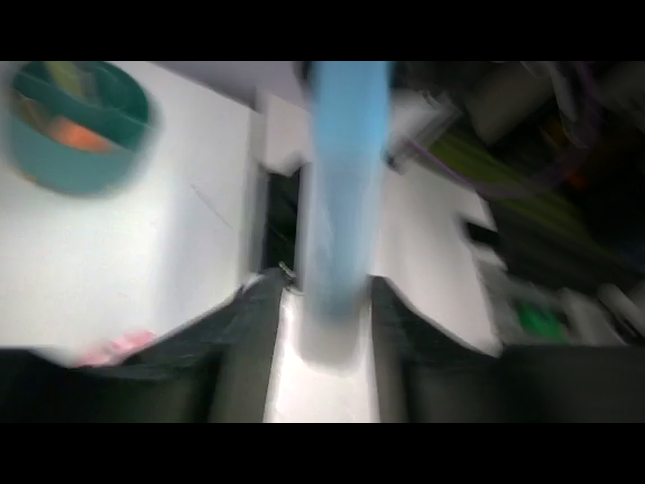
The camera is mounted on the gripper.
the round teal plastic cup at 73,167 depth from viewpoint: 17.8 inches
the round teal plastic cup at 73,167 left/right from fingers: 10.8 inches left
